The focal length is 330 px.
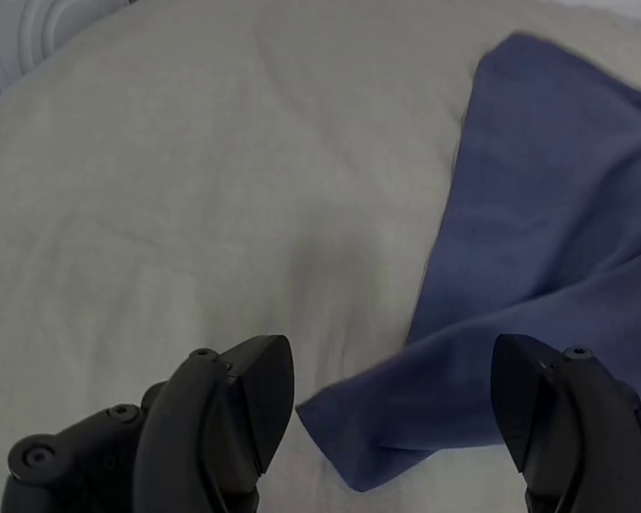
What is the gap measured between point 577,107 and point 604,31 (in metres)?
0.54

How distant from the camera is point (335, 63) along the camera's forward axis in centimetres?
28.4

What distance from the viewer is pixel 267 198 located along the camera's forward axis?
0.20 m

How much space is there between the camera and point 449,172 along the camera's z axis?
0.20 m

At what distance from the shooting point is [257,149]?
0.721 feet

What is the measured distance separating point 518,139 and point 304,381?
0.725 feet

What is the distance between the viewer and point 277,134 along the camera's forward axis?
0.23 meters

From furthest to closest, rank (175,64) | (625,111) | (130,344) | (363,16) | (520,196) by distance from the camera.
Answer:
1. (363,16)
2. (175,64)
3. (625,111)
4. (520,196)
5. (130,344)

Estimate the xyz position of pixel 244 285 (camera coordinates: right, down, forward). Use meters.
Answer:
(-0.039, 0.015, 0.166)

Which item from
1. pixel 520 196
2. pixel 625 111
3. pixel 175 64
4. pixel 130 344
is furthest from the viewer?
pixel 175 64

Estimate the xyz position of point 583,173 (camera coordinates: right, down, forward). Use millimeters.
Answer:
(186, -53, 178)

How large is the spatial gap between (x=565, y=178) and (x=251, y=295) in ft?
0.71

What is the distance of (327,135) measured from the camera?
222 millimetres

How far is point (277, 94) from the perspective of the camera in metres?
0.26

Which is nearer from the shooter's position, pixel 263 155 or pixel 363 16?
pixel 263 155

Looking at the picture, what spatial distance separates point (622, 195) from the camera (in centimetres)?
16.4

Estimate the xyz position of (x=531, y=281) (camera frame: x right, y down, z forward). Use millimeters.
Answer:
(111, 18, 152)

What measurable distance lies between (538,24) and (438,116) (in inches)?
17.03

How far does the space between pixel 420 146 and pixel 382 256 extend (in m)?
0.09

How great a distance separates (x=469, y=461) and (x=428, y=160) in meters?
0.18

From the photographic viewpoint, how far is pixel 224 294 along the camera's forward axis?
0.16m

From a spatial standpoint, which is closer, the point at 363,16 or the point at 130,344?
the point at 130,344

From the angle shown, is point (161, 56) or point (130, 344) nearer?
point (130, 344)
